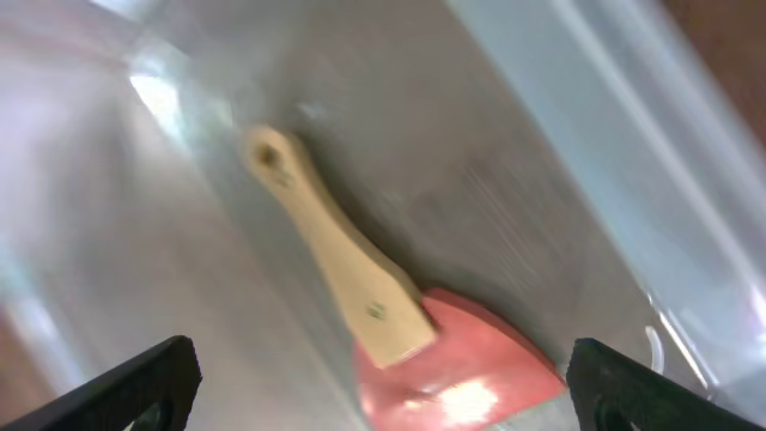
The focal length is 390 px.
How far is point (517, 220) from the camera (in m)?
0.178
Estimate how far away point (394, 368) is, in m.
0.183
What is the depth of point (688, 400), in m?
0.063
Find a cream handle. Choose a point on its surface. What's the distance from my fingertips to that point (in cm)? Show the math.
Where the fingertips would meet: pixel (378, 356), depth ≈ 9.5 cm
Cream handle: pixel (376, 293), depth ≈ 17.5 cm
Ahead = object depth − fingertip depth = 17.5 − 9.5 = 8.0 cm
Right of the fingertips ≈ -0.1 cm
Down from the fingertips ≈ 0.1 cm
Straight-line distance = √(ahead² + right² + down²) = √(8.0² + (-0.1)² + 0.1²) = 8.0 cm
